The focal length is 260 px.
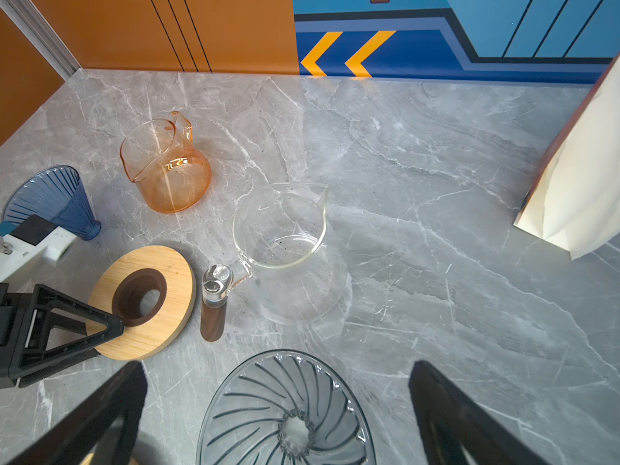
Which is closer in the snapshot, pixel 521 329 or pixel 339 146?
pixel 521 329

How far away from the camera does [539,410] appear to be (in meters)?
0.24

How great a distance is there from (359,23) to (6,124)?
2.466 ft

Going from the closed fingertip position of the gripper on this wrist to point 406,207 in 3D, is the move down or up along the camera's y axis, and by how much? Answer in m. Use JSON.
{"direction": "up", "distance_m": 0.076}

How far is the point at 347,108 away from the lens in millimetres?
423

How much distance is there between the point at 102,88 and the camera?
52.2cm

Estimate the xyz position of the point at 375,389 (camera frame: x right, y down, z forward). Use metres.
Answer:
(0.057, 0.132, 0.249)

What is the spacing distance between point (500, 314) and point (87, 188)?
576 mm

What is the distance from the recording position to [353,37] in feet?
1.43

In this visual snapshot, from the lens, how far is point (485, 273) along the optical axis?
0.29 m

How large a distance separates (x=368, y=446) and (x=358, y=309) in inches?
4.92

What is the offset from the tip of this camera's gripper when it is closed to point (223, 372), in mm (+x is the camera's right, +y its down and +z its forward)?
(-77, 86, 166)

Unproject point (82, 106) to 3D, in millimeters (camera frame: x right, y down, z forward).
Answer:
(-487, -252, 498)

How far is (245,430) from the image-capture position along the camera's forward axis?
0.618ft

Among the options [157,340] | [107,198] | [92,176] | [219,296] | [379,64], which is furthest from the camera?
[379,64]

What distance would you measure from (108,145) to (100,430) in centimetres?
52.2

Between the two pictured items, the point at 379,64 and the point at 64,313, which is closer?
the point at 64,313

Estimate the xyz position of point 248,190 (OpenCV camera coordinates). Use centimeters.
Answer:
(-9.0, -5.6, 36.3)

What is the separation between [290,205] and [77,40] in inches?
26.97

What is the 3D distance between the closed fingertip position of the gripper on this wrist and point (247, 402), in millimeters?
118

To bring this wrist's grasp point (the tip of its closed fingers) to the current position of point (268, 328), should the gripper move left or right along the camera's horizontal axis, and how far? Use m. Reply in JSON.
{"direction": "left", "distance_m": 0.034}

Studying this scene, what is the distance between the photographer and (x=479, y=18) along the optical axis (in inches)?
15.33

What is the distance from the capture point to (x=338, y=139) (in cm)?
39.3

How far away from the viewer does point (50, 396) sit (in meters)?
0.26

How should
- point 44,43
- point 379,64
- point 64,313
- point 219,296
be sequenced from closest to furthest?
point 219,296 < point 64,313 < point 379,64 < point 44,43

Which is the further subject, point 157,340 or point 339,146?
point 339,146

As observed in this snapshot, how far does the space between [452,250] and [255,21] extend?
0.47 meters
